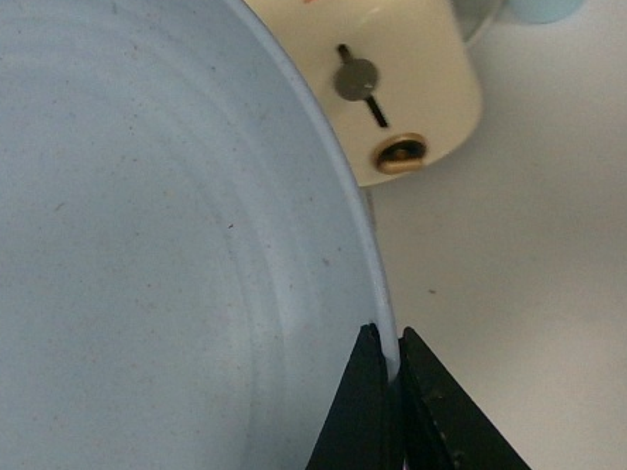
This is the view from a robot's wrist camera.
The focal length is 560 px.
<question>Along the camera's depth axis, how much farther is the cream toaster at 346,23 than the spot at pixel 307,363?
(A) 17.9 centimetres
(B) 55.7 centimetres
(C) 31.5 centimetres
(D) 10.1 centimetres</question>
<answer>A</answer>
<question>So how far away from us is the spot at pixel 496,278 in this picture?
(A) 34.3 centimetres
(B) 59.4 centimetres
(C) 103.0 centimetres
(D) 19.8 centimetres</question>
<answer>A</answer>
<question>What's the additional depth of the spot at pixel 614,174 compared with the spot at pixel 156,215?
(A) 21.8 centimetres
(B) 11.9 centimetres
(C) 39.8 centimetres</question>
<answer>A</answer>
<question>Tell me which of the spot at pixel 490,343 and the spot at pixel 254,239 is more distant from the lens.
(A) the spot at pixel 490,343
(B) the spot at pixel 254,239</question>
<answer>A</answer>
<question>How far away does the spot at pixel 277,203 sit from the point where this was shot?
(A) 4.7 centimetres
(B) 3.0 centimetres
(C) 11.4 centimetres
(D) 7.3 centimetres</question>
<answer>C</answer>
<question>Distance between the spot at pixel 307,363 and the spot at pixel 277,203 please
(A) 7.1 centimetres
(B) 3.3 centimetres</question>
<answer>B</answer>
